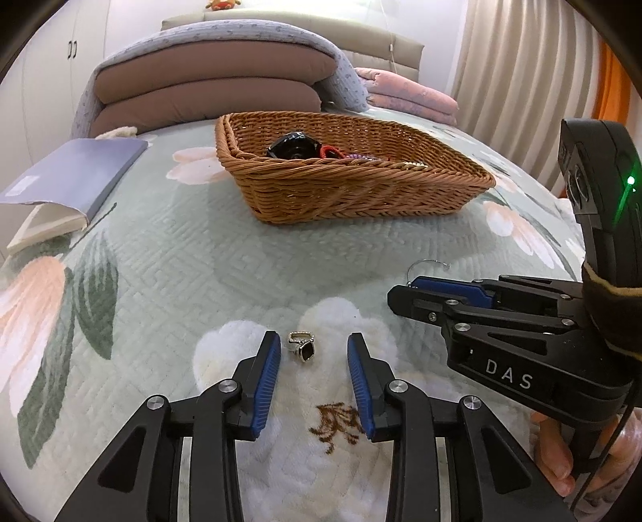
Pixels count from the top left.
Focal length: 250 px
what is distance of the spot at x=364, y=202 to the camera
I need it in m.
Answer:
Around 0.197 metres
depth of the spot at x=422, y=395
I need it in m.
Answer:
Around 0.069 metres
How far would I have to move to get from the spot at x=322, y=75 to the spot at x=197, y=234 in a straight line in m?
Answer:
Around 0.621 metres
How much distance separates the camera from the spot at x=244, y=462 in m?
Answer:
Around 0.082 metres
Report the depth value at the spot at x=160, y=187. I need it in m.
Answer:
Around 0.226 metres
